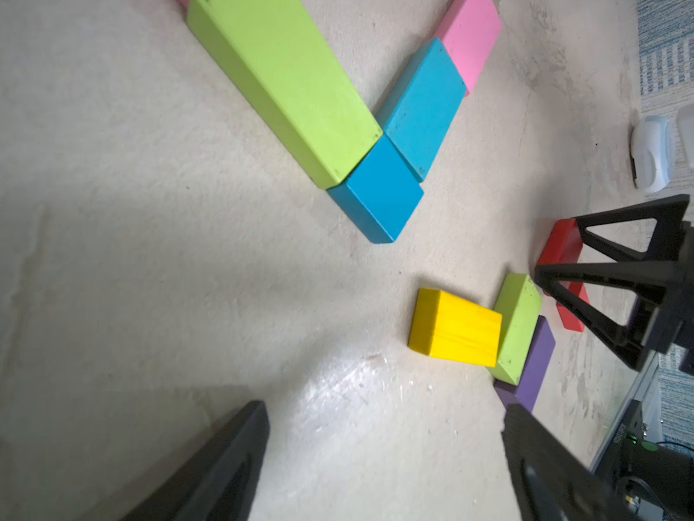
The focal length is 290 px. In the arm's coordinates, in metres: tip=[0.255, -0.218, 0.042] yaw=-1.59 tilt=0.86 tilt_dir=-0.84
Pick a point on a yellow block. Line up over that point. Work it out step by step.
Yellow block: pixel (455, 330)
Spot straight below the gripper: (346, 393)
Gap right in the image ≈ 0.053 m
Gap up in the image ≈ 0.018 m
Image right, in the arm's axes = (cos(yaw), sin(yaw)) = (cos(-1.59), sin(-1.59)) = (-0.019, -1.000)
Image up, in the arm's axes = (-sin(yaw), cos(yaw)) = (1.000, -0.019)
Move = gap right × image right + gap up × image up = 0.053 × (-0.019, -1.000) + 0.018 × (1.000, -0.019) = (0.017, -0.053) m
Target = tip + move = (0.255, -0.218) + (0.017, -0.053) = (0.272, -0.271) m
Length of the move = √(0.017² + (-0.053)²) = 0.056 m
Already lined up (within 0.02 m)? 0.056 ≥ 0.02, so no
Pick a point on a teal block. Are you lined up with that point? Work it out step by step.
Teal block: pixel (377, 196)
Spot straight below the gripper: (346, 393)
Gap right in the image ≈ 0.004 m
Gap up in the image ≈ 0.071 m
Image right, in the arm's axes = (cos(yaw), sin(yaw)) = (cos(-1.59), sin(-1.59)) = (-0.019, -1.000)
Image up, in the arm's axes = (-sin(yaw), cos(yaw)) = (1.000, -0.019)
Move = gap right × image right + gap up × image up = 0.004 × (-0.019, -1.000) + 0.071 × (1.000, -0.019) = (0.071, -0.005) m
Target = tip + move = (0.255, -0.218) + (0.071, -0.005) = (0.326, -0.223) m
Length of the move = √(0.071² + (-0.005)²) = 0.071 m
Lined up (within 0.02 m)? 0.071 ≥ 0.02, so no
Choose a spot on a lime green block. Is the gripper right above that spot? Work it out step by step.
Lime green block: pixel (261, 38)
Spot straight below the gripper: (346, 393)
Gap right in the image ≈ -0.040 m
Gap up in the image ≈ 0.106 m
Image right, in the arm's axes = (cos(yaw), sin(yaw)) = (cos(-1.59), sin(-1.59)) = (-0.019, -1.000)
Image up, in the arm's axes = (-sin(yaw), cos(yaw)) = (1.000, -0.019)
Move = gap right × image right + gap up × image up = -0.040 × (-0.019, -1.000) + 0.106 × (1.000, -0.019) = (0.107, 0.038) m
Target = tip + move = (0.255, -0.218) + (0.107, 0.038) = (0.362, -0.180) m
Length of the move = √(0.107² + 0.038²) = 0.114 m
Lined up (within 0.02 m)? 0.114 ≥ 0.02, so no
